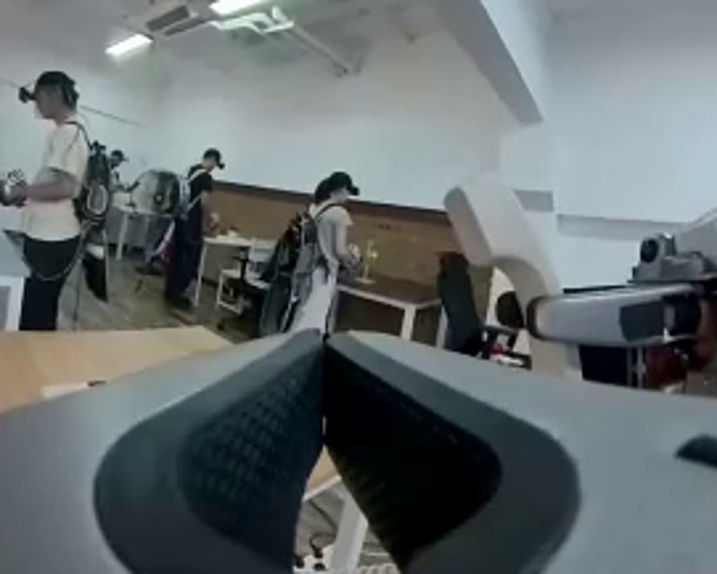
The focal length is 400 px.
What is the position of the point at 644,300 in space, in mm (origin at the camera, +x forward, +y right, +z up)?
(217, 164, -17)

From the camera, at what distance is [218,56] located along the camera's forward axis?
4561 mm

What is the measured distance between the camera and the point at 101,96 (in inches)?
197.34

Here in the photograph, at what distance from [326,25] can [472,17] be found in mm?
2680

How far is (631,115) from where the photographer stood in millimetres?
2530

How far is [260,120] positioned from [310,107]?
784mm

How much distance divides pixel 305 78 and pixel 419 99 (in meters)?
1.487

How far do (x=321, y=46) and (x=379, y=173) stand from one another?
1355 mm

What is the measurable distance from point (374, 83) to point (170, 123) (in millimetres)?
3606

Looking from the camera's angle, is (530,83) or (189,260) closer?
(530,83)

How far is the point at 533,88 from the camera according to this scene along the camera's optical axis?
2199 millimetres

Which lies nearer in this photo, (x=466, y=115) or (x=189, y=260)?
(x=466, y=115)

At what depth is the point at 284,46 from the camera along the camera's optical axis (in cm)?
402.0

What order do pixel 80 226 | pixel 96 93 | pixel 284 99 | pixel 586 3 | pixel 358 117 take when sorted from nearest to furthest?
pixel 80 226
pixel 586 3
pixel 358 117
pixel 284 99
pixel 96 93

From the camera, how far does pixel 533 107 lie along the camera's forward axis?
7.880ft

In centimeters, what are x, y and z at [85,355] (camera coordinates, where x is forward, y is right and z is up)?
(94.2, -68.5, -22.0)

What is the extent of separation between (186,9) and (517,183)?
3.237 meters

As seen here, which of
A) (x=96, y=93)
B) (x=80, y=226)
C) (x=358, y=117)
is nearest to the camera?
(x=80, y=226)

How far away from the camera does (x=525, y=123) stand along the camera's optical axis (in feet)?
9.010

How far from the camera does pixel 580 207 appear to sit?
284.2 cm

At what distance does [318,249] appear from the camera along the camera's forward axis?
9.407ft

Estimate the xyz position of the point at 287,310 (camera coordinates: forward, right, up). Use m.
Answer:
(2.853, -0.492, -0.176)

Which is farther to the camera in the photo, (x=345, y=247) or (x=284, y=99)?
(x=284, y=99)
